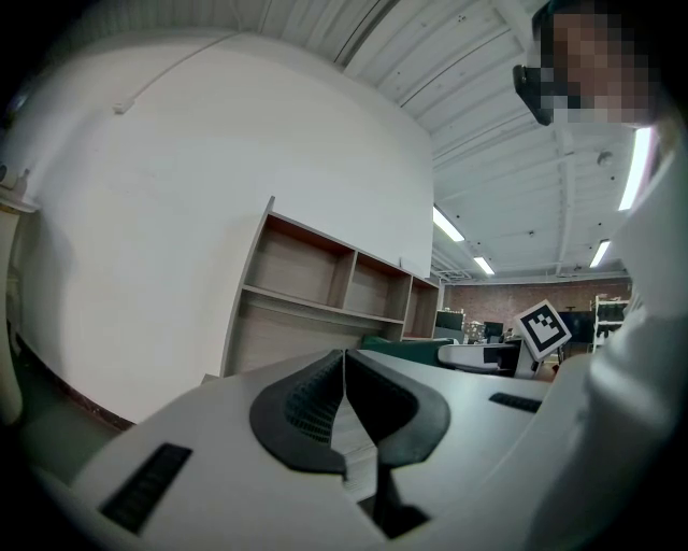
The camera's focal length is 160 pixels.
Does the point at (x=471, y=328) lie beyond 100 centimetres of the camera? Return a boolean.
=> true
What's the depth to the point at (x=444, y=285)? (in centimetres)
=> approx. 555.7 centimetres
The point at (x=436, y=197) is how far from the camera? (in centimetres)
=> approx. 220.3 centimetres
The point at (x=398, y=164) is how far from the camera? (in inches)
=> approx. 36.4 inches
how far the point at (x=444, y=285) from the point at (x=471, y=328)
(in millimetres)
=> approx. 3823 millimetres
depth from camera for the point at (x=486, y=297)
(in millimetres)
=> approx. 4381 millimetres
